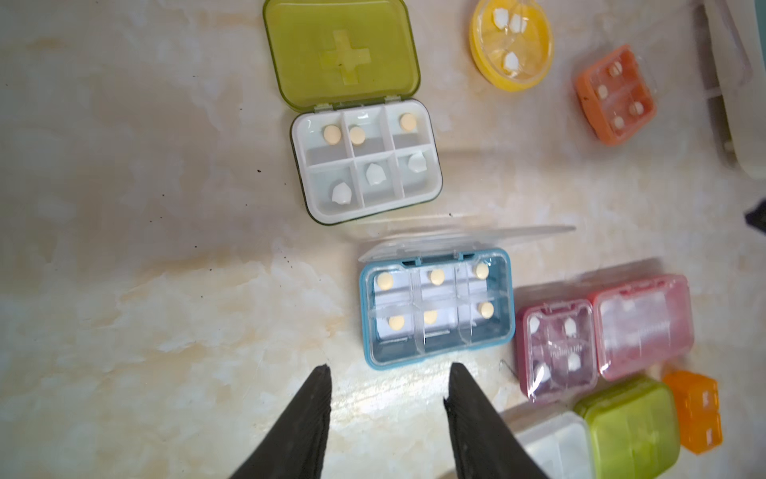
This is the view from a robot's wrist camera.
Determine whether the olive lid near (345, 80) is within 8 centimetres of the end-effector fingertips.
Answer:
nope
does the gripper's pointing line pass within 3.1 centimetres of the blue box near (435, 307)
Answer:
nope
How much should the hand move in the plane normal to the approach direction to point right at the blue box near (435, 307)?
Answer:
right: 3.8 centimetres / down: 4.6 centimetres
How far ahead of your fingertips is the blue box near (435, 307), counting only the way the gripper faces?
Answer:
9.0 centimetres
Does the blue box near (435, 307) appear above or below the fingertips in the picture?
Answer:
above
